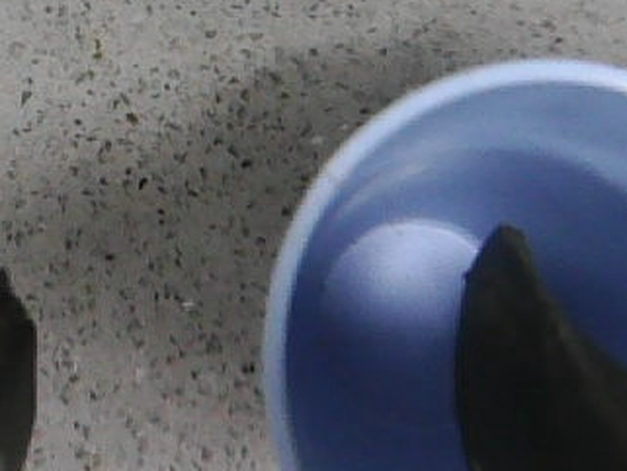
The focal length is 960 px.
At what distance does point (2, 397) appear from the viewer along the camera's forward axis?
105mm

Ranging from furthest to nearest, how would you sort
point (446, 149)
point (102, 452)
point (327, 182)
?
point (102, 452) → point (446, 149) → point (327, 182)

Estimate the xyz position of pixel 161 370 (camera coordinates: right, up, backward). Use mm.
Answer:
(-36, -32, -229)

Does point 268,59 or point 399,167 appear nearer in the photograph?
point 399,167

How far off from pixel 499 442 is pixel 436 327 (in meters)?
0.123

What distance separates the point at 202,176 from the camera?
0.233 m

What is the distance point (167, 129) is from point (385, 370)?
78 mm

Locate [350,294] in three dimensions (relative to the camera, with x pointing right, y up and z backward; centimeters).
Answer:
(0.9, -1.4, -23.3)

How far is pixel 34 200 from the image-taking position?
0.230 m

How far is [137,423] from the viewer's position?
228 millimetres

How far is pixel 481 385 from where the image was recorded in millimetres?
117

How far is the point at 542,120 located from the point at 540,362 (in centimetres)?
5.8

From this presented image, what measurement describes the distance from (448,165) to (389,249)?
53 millimetres

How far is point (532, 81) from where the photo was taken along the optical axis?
0.426 ft

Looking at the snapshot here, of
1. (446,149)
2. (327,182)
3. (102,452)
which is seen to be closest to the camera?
(327,182)

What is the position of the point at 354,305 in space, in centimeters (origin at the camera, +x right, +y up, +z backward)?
(1.0, -1.7, -23.2)

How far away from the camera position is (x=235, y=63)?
0.235 m

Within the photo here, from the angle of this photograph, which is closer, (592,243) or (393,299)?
(592,243)

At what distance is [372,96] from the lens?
0.236 m

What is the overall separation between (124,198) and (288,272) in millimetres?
113

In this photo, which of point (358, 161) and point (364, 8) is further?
point (364, 8)

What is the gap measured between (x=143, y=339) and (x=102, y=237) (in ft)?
0.086

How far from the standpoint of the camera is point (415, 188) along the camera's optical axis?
0.684 feet
